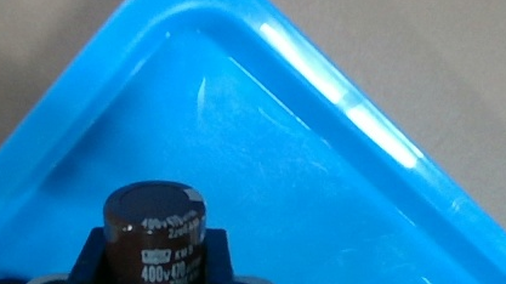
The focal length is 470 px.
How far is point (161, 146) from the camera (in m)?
0.208
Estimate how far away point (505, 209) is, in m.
0.245
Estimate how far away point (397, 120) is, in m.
0.223
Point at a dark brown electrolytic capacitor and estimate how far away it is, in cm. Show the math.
Position in the image: (155, 272)
Edge pixels: (111, 274), (204, 274)
Apparent size = 204 − 111 = 93 px
Actual size ≈ 2.6 cm
Depth = focal length × actual size ÷ apparent size = 470 × 2.6 ÷ 93 = 13.1 cm
